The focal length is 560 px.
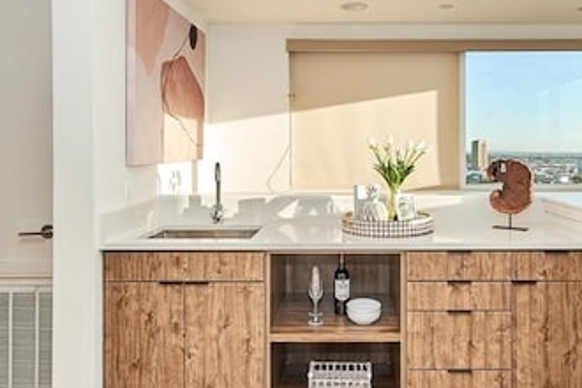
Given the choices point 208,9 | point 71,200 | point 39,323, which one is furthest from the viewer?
point 208,9

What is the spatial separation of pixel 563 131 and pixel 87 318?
122 inches

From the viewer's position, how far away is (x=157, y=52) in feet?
9.04

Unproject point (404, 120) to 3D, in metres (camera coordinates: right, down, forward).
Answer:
(0.75, -0.48, 3.62)

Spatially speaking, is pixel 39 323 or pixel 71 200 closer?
pixel 71 200

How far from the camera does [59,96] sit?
220cm

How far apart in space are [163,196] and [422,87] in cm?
178

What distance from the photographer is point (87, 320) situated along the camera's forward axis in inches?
91.3

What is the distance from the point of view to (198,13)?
340 centimetres

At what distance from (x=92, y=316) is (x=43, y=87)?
108 centimetres

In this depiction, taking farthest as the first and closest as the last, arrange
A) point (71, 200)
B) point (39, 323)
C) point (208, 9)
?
1. point (208, 9)
2. point (39, 323)
3. point (71, 200)

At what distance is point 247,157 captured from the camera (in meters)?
3.71

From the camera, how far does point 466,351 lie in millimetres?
2317

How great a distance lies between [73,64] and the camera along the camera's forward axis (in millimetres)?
2190

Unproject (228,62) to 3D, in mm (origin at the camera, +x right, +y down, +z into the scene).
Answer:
(-397, -861, 3673)

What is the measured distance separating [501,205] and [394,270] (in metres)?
0.68

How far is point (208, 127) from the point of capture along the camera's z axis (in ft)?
12.1

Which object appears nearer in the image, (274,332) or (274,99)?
(274,332)

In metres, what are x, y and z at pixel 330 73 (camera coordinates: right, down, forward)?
(0.27, -0.80, 3.64)

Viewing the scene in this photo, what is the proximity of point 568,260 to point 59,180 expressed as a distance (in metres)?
2.05

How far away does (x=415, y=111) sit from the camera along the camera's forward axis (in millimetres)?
3614

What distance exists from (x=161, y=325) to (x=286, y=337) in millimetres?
516

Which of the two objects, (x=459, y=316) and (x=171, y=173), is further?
(x=171, y=173)
